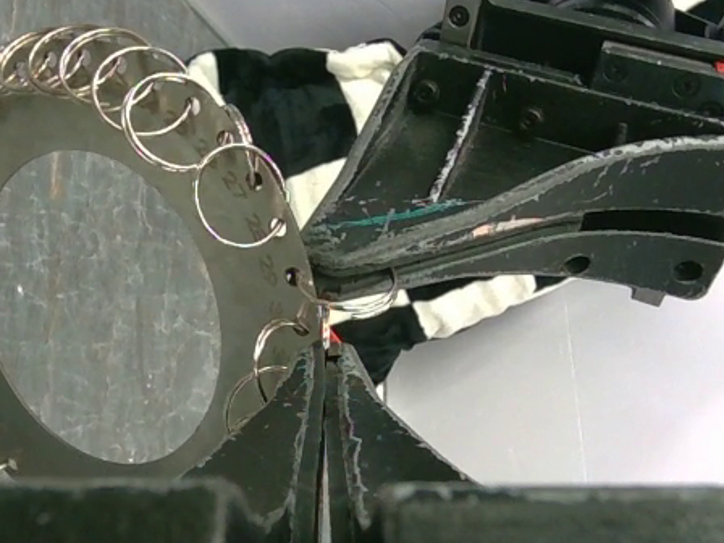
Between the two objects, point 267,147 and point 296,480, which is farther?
point 267,147

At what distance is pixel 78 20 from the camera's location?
0.568 m

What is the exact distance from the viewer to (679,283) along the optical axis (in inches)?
7.98

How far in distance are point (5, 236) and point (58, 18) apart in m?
0.199

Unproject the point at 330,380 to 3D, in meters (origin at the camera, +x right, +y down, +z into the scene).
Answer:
(-0.006, 0.019, 0.120)

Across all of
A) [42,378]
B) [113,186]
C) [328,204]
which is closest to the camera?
[328,204]

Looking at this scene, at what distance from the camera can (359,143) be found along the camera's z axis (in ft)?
0.599

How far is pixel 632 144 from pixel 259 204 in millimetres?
103

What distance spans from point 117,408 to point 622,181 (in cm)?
43.7

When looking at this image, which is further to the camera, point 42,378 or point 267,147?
point 267,147

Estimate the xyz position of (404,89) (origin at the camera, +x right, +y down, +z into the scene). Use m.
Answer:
(0.012, -0.051, 0.199)

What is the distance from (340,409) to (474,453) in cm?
79.7

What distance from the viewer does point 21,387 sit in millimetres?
448

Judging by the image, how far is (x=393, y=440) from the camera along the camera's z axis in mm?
93

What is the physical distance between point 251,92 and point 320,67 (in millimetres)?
76

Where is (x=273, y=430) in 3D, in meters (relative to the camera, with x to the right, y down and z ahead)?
(-0.012, 0.022, 0.096)

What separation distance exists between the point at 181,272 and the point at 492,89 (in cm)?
46.7

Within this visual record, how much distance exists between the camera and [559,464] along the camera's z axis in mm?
811

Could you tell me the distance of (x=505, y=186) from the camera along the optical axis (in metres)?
0.179

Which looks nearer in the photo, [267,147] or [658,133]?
[658,133]

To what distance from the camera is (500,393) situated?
882 mm

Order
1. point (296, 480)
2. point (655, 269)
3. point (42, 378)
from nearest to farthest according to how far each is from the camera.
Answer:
point (296, 480) → point (655, 269) → point (42, 378)

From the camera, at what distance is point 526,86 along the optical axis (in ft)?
0.625
